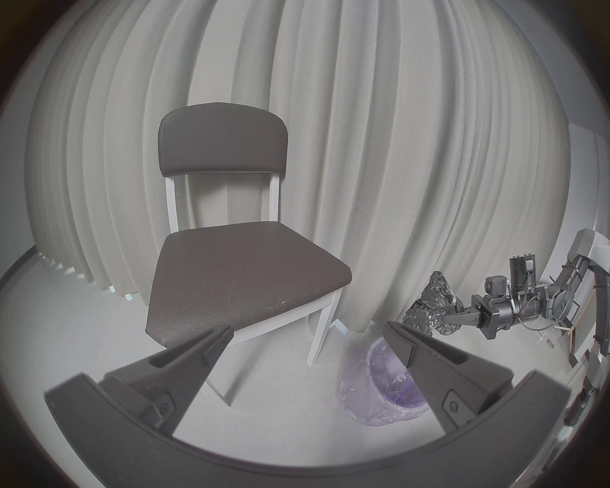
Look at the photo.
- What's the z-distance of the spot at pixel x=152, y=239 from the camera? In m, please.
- About 0.443 m.
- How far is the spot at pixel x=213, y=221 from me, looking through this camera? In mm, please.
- Somewhere near 542 mm.
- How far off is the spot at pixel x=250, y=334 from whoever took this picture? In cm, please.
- That's 25.6 cm.
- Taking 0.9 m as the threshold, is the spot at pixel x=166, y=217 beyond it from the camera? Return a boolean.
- False
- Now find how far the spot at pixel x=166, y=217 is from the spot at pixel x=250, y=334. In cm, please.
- It comes to 46.0 cm.
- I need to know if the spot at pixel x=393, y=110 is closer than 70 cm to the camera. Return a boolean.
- True
